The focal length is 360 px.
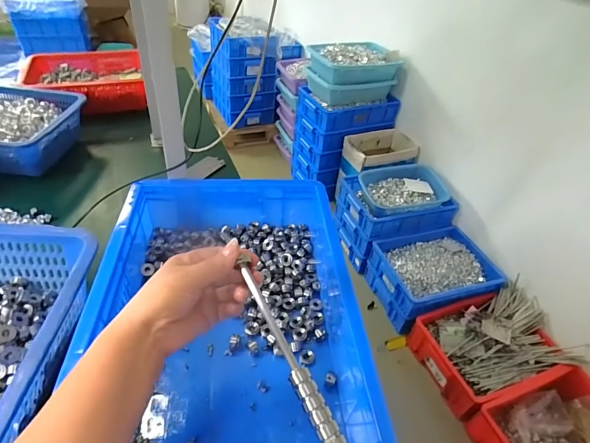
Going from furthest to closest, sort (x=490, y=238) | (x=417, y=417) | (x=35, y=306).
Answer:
(x=490, y=238)
(x=417, y=417)
(x=35, y=306)

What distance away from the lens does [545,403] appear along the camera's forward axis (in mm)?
1263

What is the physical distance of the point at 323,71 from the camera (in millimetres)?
1701

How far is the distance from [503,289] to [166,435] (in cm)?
141.6

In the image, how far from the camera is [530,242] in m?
1.561

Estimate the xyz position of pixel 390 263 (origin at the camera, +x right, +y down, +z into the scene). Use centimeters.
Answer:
(36.9, 16.1, 144.1)

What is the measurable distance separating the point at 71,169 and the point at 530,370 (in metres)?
1.460

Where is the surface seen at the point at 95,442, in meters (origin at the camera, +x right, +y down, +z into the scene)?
(-0.146, 0.161, 0.259)

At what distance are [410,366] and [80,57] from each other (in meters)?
1.451

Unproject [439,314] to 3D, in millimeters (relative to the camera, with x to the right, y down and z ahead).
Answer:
(530, 342, 1370)

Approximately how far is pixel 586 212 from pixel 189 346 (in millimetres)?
1338

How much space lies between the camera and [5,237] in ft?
1.540

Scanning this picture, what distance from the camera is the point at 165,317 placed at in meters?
0.312

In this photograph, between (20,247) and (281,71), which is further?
(281,71)

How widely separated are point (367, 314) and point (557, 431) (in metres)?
0.686

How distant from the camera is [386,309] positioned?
1472mm

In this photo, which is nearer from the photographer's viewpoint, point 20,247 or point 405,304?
point 20,247

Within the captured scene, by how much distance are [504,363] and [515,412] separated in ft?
0.520

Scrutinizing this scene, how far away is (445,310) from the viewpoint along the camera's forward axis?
1386 mm

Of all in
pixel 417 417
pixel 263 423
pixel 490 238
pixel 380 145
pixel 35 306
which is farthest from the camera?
pixel 380 145

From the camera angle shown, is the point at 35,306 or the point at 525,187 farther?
the point at 525,187

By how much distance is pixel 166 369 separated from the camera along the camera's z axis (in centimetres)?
45.0

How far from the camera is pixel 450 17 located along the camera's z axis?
156.8 centimetres
